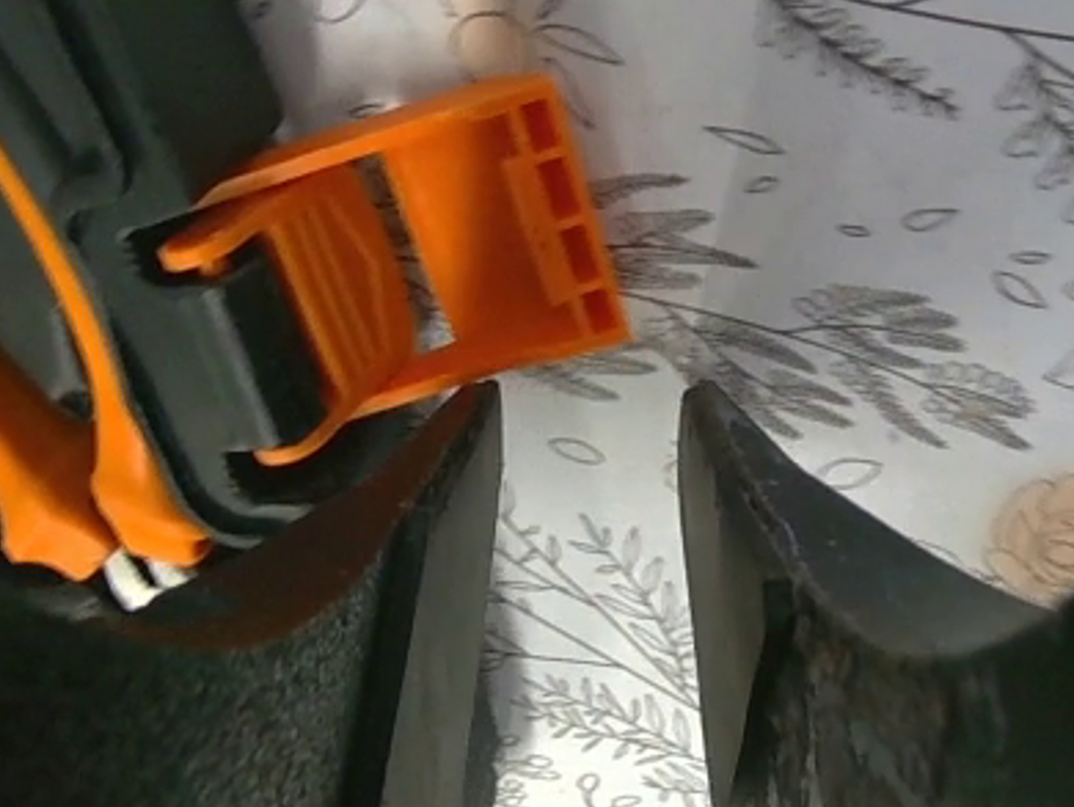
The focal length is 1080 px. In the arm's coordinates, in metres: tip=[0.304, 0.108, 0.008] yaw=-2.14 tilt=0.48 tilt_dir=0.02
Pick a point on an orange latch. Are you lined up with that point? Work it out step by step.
Orange latch: pixel (483, 169)
Going straight down, the gripper lands at: (599, 379)
Error right in the image ≈ -0.014 m
Error up in the image ≈ 0.034 m
Image right, in the arm's axes = (cos(yaw), sin(yaw)) = (cos(-2.14), sin(-2.14)) = (-0.539, -0.842)
Image up, in the arm's axes = (-sin(yaw), cos(yaw)) = (0.842, -0.539)
Move = error right × image right + error up × image up = -0.014 × (-0.539, -0.842) + 0.034 × (0.842, -0.539) = (0.036, -0.007) m
New position = tip + move = (0.304, 0.108) + (0.036, -0.007) = (0.340, 0.101) m
Length of the move = √(0.036² + (-0.007)²) = 0.037 m
Lined up (within 0.02 m)? 0.037 ≥ 0.02, so no
